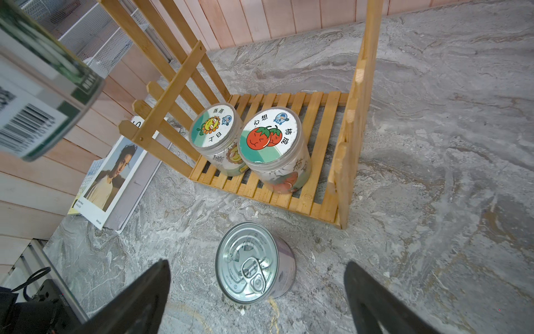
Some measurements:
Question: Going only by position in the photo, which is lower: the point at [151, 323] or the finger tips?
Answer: the point at [151, 323]

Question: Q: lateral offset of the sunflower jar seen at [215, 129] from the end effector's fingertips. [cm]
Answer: 6.1 centimeters left

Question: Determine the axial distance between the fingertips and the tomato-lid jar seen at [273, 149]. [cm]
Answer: 13.9 centimeters

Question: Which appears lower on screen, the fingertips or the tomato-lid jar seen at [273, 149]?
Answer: the fingertips

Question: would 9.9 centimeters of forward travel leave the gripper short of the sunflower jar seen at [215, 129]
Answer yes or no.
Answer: yes

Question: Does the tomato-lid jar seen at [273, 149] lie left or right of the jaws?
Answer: right

